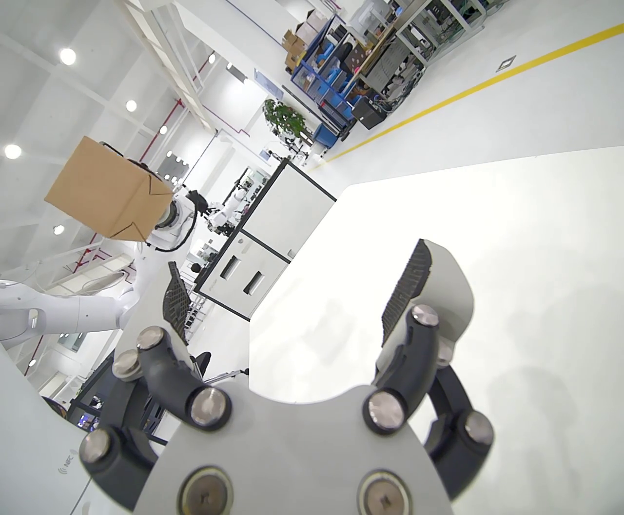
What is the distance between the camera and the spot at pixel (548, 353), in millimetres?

156 mm from the camera.

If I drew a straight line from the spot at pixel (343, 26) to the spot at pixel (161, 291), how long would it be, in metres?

Looks like 4.245 m.

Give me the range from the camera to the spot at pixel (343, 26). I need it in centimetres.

Roughly 302.7 cm from the viewpoint.

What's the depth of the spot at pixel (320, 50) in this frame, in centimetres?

Its depth is about 322.3 cm.

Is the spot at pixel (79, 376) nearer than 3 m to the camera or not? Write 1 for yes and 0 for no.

0

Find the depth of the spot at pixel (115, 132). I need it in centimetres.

It's roughly 411.9 cm from the lens.

